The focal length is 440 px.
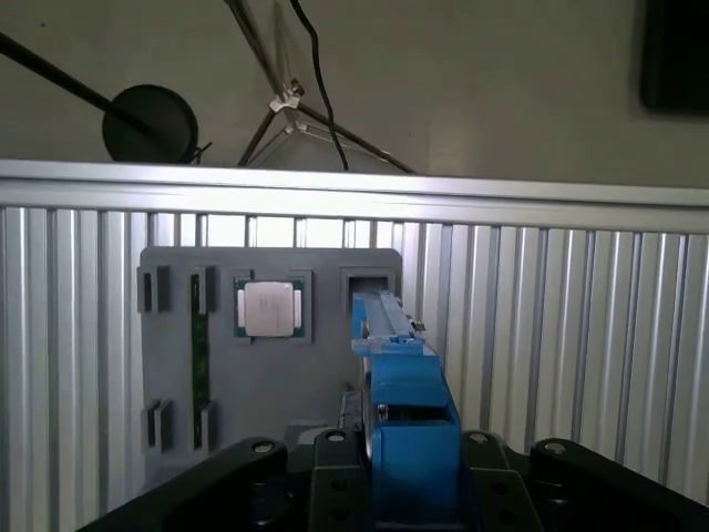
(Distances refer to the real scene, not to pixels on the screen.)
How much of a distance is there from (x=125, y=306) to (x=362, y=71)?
38.71 inches

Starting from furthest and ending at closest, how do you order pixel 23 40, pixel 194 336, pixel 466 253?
pixel 23 40, pixel 466 253, pixel 194 336

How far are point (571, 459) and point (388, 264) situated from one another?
252 mm

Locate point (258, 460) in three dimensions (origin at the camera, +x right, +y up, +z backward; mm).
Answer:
(-22, -44, -102)

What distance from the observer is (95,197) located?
1.138 ft

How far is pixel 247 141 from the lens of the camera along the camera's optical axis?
110.2cm

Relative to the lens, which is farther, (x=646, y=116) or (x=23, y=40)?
(x=646, y=116)

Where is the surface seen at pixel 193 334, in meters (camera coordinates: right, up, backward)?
(-0.122, -0.047, -0.332)

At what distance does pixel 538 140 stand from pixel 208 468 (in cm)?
125.7

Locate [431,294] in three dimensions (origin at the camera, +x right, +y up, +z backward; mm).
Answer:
(64, -18, -363)

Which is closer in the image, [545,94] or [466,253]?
[466,253]

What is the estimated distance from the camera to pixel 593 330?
1.213 feet

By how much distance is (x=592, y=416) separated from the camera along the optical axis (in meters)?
0.371

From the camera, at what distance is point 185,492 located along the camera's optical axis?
0.088m

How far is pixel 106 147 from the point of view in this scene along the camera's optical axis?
1039 mm

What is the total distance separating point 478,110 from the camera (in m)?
1.157

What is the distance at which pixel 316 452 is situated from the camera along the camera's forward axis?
0.106 meters

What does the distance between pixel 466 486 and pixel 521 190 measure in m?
0.313

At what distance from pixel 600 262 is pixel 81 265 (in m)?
0.428

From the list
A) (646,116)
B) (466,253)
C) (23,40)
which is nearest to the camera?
(466,253)

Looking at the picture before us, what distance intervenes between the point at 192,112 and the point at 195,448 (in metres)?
0.941

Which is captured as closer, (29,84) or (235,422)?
(235,422)

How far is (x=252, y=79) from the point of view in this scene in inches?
43.46
